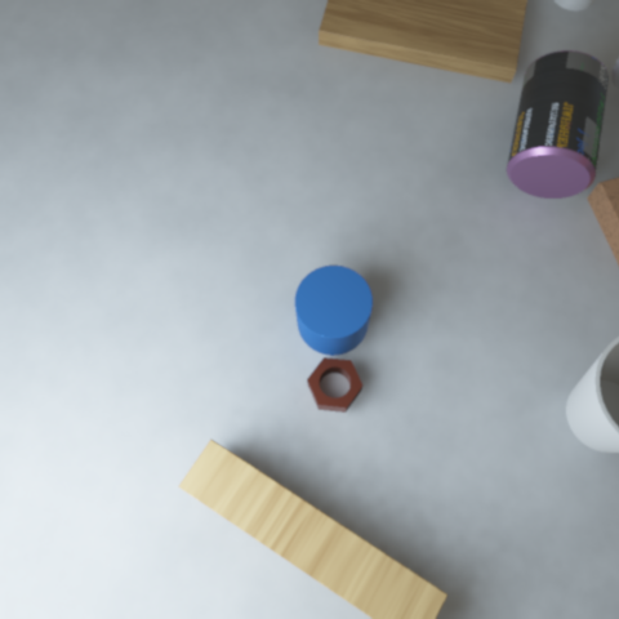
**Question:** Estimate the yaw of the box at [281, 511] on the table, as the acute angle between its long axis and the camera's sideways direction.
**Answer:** 33 degrees

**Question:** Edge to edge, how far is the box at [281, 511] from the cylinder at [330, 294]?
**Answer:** 10.5 cm

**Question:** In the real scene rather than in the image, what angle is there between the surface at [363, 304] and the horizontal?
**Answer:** 0 degrees

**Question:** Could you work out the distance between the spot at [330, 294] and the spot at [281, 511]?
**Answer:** 16.3 cm

